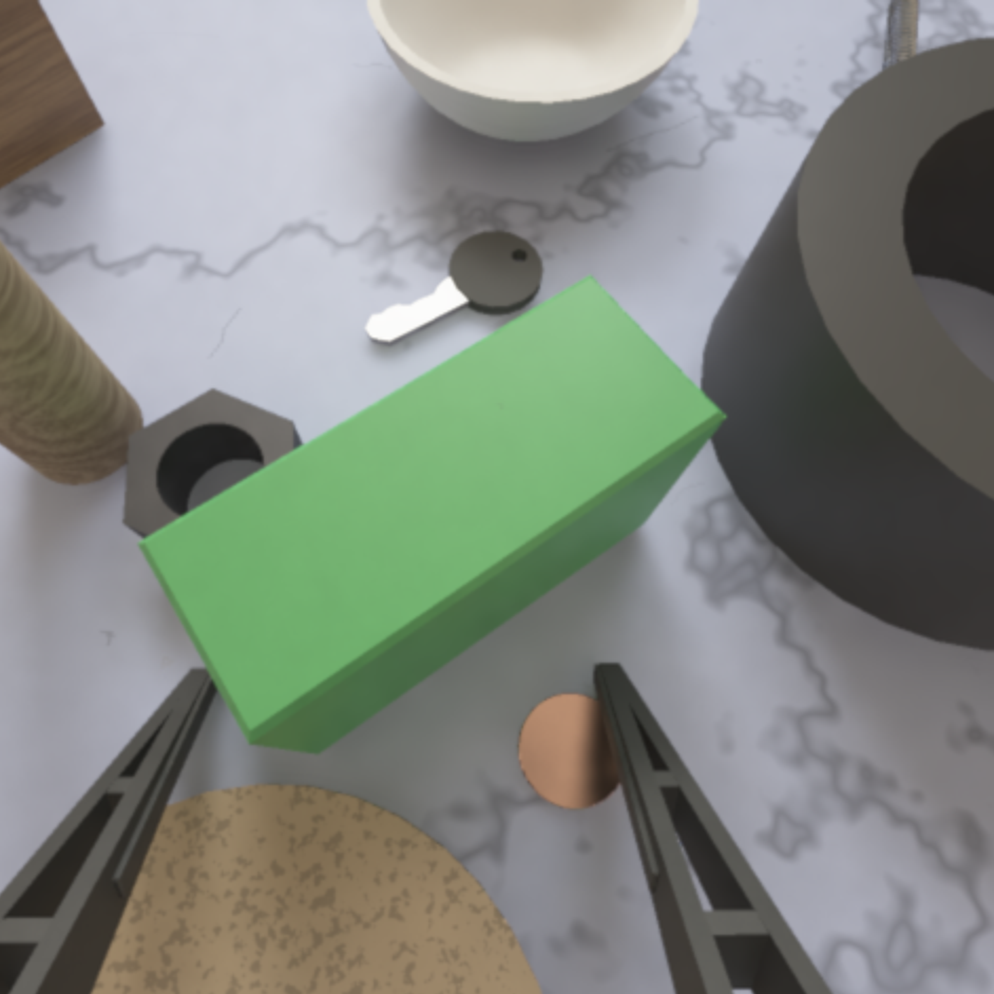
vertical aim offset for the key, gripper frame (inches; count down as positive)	-2.4
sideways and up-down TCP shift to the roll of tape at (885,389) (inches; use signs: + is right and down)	[+2.9, -2.3]
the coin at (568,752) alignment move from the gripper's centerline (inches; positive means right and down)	[+1.2, +0.4]
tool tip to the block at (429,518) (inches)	2.0
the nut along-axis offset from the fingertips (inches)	1.1
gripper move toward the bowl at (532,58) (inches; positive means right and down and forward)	[+1.3, -4.5, +5.0]
